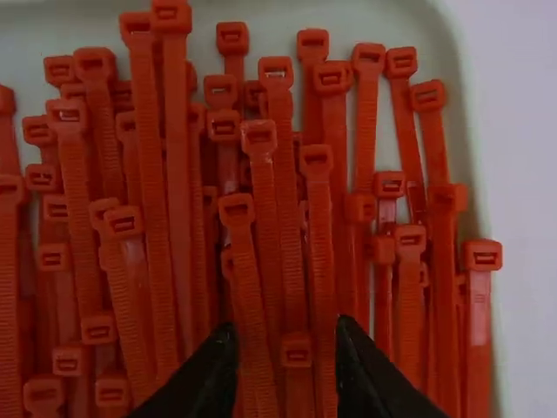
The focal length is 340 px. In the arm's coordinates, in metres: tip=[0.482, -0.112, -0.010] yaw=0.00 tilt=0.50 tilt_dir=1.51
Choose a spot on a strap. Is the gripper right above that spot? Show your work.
Strap: pixel (237, 212)
Going straight down, the gripper lands at: (287, 335)
Error right in the image ≈ -0.014 m
Error up in the image ≈ 0.034 m
Image right, in the arm's axes = (cos(yaw), sin(yaw)) = (cos(0.00), sin(0.00)) = (1.000, 0.000)
Image up, in the arm's axes = (-sin(yaw), cos(yaw)) = (0.000, 1.000)
Move = error right · image right + error up · image up = -0.014 · (1.000, 0.000) + 0.034 · (0.000, 1.000) = (-0.014, 0.034) m
Goal = tip + move = (0.482, -0.112) + (-0.014, 0.034) = (0.468, -0.078) m
Distance to move = √((-0.014)² + 0.034²) = 0.037 m
Lined up (within 0.02 m)? 0.037 ≥ 0.02, so no
